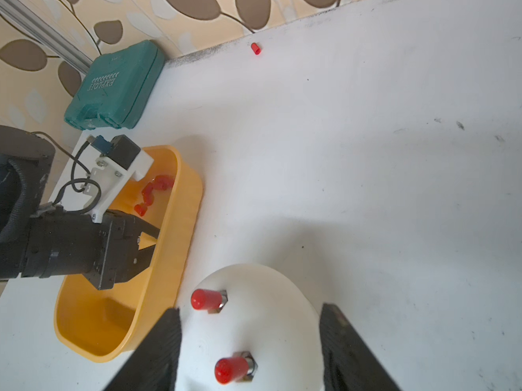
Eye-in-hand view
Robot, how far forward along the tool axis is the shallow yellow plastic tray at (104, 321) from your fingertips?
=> 18.3 cm.
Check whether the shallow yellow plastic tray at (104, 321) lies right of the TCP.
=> No.
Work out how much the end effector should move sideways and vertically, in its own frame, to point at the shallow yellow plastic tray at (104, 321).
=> 20.3 cm to the left / 25.4 cm down.
